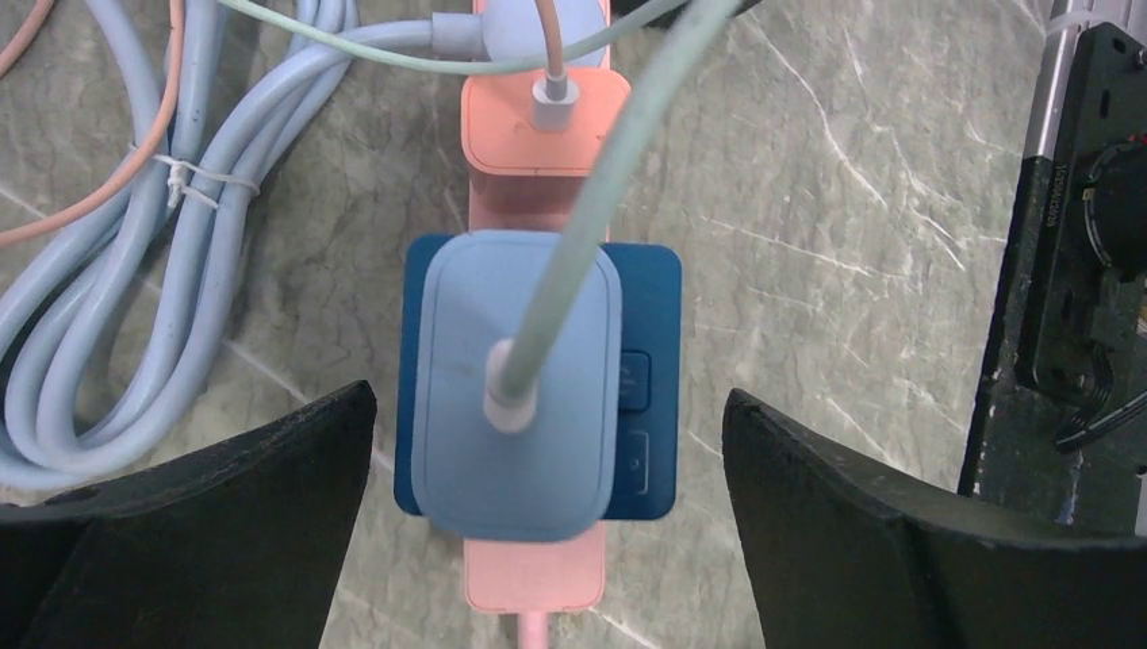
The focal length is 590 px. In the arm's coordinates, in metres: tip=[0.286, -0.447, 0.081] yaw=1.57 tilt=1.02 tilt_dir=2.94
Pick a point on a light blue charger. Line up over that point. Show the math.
Light blue charger: at (507, 487)
Spot straight below the gripper: (501, 392)
Offset right in the image: about -0.023 m
Offset up in the image: about -0.011 m
Image right, in the arm's axes = (cos(yaw), sin(yaw)) = (cos(1.57), sin(1.57)) = (0.001, 1.000)
Image up, in the arm's axes = (-sin(yaw), cos(yaw)) = (-1.000, 0.001)
Move = offset right * image right + offset up * image up = -0.023 * (0.001, 1.000) + (-0.011) * (-1.000, 0.001) = (0.011, -0.023) m
Goal = tip + move = (0.286, -0.447) + (0.011, -0.023) = (0.297, -0.470) m
Distance to move = sqrt(0.011^2 + (-0.023)^2) = 0.025 m
Already lined up (within 0.02 m)? 0.025 >= 0.02, so no
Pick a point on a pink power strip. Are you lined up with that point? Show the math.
Pink power strip: at (532, 580)
Spot straight below the gripper: (501, 392)
Offset right in the image: about 0.006 m
Offset up in the image: about -0.057 m
Image right, in the arm's axes = (cos(yaw), sin(yaw)) = (cos(1.57), sin(1.57)) = (0.001, 1.000)
Image up, in the arm's axes = (-sin(yaw), cos(yaw)) = (-1.000, 0.001)
Move = offset right * image right + offset up * image up = 0.006 * (0.001, 1.000) + (-0.057) * (-1.000, 0.001) = (0.057, 0.006) m
Goal = tip + move = (0.286, -0.447) + (0.057, 0.006) = (0.343, -0.441) m
Distance to move = sqrt(0.057^2 + 0.006^2) = 0.057 m
Lined up (within 0.02 m)? 0.057 >= 0.02, so no
